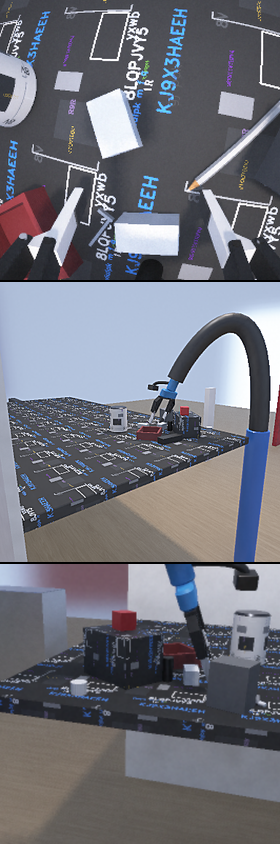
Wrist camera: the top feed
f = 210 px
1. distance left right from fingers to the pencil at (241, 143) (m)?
Right: 0.075 m.
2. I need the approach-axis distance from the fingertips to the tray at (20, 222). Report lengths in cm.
2.8 cm.
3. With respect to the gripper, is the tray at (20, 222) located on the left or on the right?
Left.
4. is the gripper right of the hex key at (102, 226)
Yep.
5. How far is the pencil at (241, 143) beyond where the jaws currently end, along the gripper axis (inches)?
0.7 in.
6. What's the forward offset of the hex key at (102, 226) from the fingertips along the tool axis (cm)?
1.3 cm.
